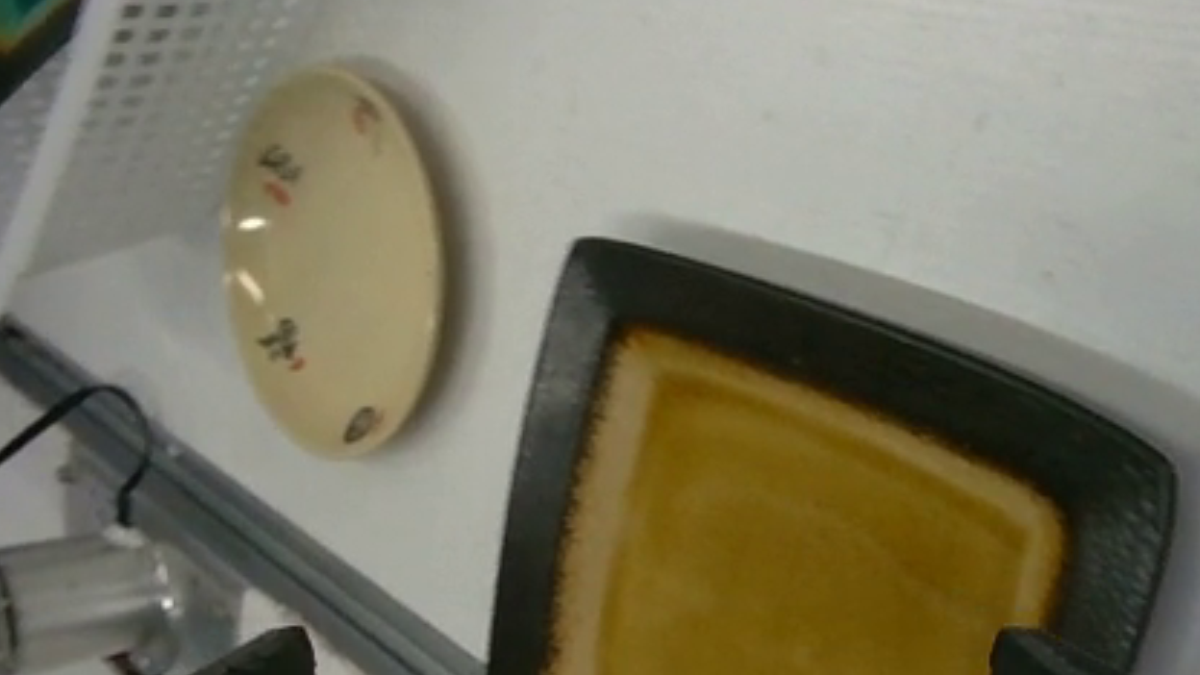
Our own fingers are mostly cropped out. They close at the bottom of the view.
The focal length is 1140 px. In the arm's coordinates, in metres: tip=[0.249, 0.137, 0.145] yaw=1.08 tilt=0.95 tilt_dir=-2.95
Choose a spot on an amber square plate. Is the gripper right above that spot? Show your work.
Amber square plate: at (783, 514)
Going straight down, the gripper lands at: (1062, 509)
Gap right in the image ≈ -0.086 m
Gap up in the image ≈ -0.013 m
Image right, in the arm's axes = (cos(yaw), sin(yaw)) = (cos(1.08), sin(1.08)) = (0.471, 0.882)
Image up, in the arm's axes = (-sin(yaw), cos(yaw)) = (-0.882, 0.471)
Move = gap right × image right + gap up × image up = -0.086 × (0.471, 0.882) + (-0.013) × (-0.882, 0.471) = (-0.029, -0.082) m
Target = tip + move = (0.249, 0.137) + (-0.029, -0.082) = (0.220, 0.055) m
Length of the move = √((-0.029)² + (-0.082)²) = 0.087 m
Lined up (within 0.02 m)? 0.087 ≥ 0.02, so no
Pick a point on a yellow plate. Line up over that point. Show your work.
Yellow plate: at (330, 212)
Going straight down, the gripper lands at: (1062, 509)
Gap right in the image ≈ -0.311 m
Gap up in the image ≈ 0.083 m
Image right, in the arm's axes = (cos(yaw), sin(yaw)) = (cos(1.08), sin(1.08)) = (0.471, 0.882)
Image up, in the arm's axes = (-sin(yaw), cos(yaw)) = (-0.882, 0.471)
Move = gap right × image right + gap up × image up = -0.311 × (0.471, 0.882) + 0.083 × (-0.882, 0.471) = (-0.220, -0.235) m
Target = tip + move = (0.249, 0.137) + (-0.220, -0.235) = (0.029, -0.098) m
Length of the move = √((-0.220)² + (-0.235)²) = 0.322 m
Lined up already (within 0.02 m)? 0.322 ≥ 0.02, so no
